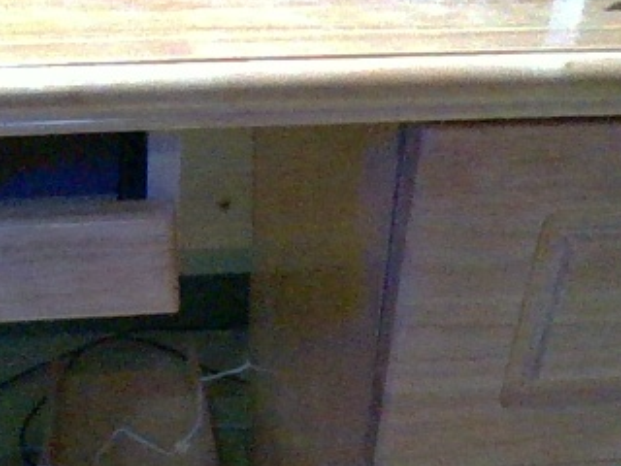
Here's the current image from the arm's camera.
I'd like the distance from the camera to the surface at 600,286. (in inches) 15.7 in
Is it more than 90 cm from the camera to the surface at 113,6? no
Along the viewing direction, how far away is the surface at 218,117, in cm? 31.8 cm
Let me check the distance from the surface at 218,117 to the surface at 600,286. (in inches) 8.3 in
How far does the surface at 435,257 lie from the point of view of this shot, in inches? 14.8 in
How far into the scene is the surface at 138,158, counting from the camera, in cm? 34.0 cm
